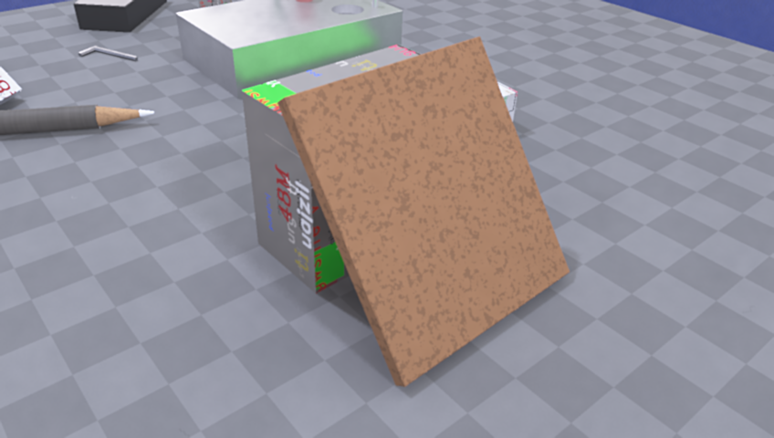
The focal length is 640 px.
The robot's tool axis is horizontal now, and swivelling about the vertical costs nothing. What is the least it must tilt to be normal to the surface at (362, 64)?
90°.

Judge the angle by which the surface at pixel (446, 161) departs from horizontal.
53°.

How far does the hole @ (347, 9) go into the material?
0.3 inches.

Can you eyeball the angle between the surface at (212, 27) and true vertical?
90°.

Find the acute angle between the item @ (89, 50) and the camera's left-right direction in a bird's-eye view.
26°.

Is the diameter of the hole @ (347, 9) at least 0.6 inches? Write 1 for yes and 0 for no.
1

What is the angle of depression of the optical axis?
35°.

